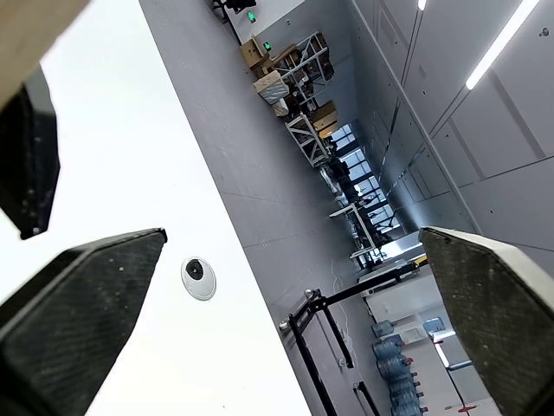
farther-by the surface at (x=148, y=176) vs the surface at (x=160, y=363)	3.3 inches.
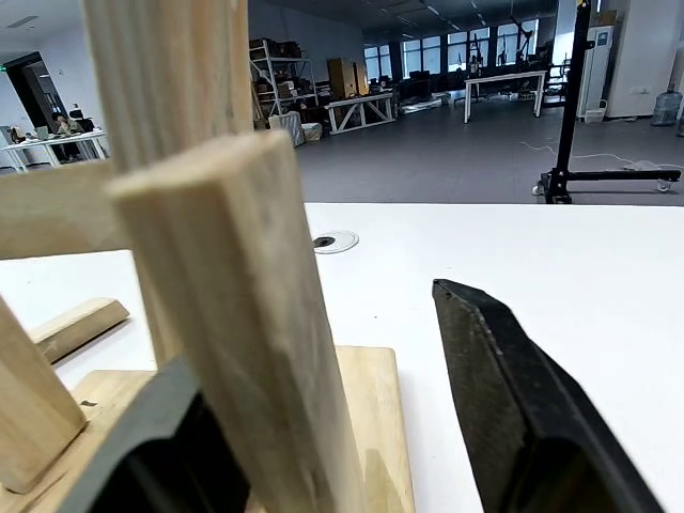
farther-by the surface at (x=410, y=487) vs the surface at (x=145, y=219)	3.1 inches.
